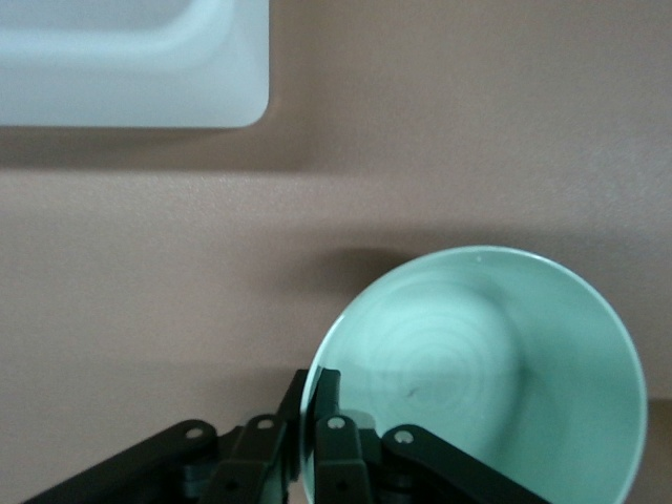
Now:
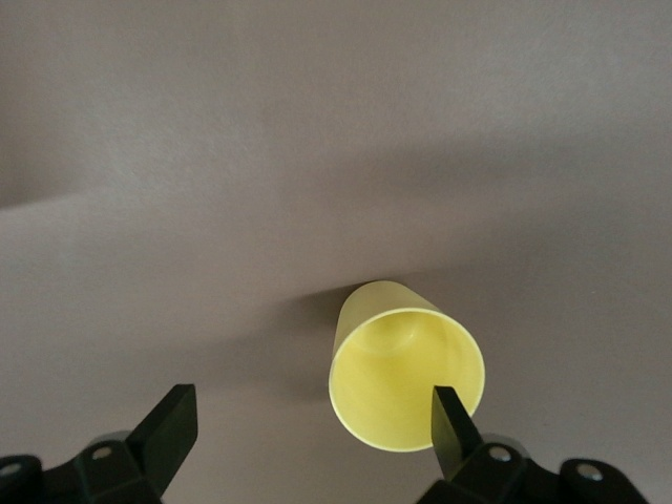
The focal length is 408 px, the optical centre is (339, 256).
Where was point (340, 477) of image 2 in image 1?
out of view
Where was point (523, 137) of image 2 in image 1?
out of view
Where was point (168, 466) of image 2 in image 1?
on the gripper
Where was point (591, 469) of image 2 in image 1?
on the gripper
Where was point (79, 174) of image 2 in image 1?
[401, 148]
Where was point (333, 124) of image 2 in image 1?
out of view
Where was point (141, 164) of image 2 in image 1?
[493, 156]
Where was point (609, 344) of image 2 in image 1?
out of view
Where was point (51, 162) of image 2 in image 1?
[369, 122]
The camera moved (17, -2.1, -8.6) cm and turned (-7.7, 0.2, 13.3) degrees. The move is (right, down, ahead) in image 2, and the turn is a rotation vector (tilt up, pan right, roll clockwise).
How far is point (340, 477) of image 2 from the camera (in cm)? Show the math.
In image 1: out of view, so can't triangulate
Depth ≈ 30.2 cm
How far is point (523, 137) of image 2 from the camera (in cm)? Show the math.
In image 1: out of view, so can't triangulate
Depth ≈ 25.3 cm
